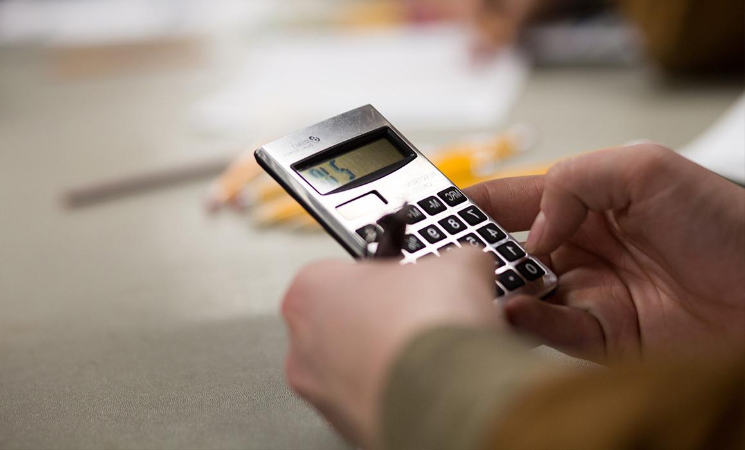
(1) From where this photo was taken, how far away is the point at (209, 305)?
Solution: About 47.5 centimeters
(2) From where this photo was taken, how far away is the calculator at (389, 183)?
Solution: About 41.5 centimeters
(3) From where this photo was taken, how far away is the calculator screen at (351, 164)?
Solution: About 41.3 centimeters
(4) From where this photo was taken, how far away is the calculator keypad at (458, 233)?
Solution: About 40.5 centimeters
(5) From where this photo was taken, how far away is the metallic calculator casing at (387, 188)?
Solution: About 41.3 centimeters
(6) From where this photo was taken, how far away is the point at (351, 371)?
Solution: About 32.3 centimeters
